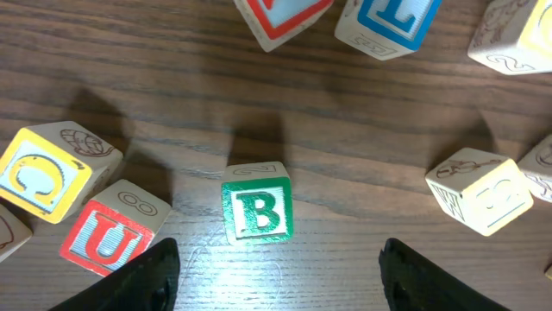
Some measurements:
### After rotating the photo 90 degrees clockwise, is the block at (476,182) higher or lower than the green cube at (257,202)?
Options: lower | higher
lower

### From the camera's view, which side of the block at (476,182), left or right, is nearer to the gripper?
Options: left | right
left

